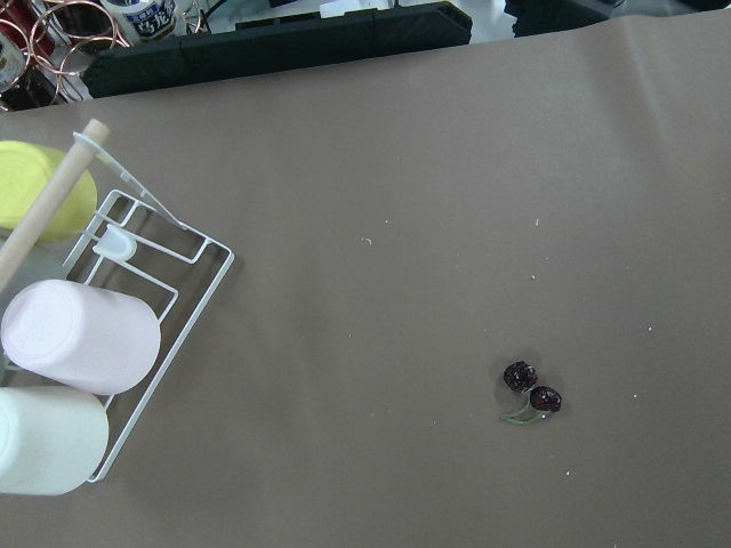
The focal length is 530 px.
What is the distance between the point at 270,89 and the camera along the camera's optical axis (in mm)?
540

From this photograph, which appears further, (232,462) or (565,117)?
(565,117)

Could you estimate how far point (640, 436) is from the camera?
47.5 cm

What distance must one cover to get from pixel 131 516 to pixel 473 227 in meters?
0.398

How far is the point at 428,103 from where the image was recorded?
541mm

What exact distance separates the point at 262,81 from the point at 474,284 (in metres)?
0.296

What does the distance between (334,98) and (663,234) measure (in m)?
0.352

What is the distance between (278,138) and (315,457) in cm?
30.5

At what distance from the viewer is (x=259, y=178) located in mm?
519

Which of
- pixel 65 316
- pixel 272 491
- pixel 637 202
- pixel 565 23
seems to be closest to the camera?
pixel 65 316

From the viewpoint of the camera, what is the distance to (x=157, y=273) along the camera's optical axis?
19.46 inches

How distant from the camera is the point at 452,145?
532mm

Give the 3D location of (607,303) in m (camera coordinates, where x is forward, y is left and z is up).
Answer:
(0.501, -0.227, -0.025)

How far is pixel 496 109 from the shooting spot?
542 mm

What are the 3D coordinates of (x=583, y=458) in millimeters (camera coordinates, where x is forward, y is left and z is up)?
(470, -192, -161)

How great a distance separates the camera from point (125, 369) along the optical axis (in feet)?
1.211

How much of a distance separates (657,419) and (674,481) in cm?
5.4

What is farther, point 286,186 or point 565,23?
point 565,23

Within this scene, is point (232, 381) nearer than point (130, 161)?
Yes

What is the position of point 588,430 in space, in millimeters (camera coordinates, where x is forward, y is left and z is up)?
(475, -199, -138)

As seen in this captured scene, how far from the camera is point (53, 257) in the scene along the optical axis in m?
0.407

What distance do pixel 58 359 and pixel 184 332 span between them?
159 millimetres

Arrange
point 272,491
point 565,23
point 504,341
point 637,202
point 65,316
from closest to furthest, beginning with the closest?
point 65,316 < point 272,491 < point 504,341 < point 637,202 < point 565,23
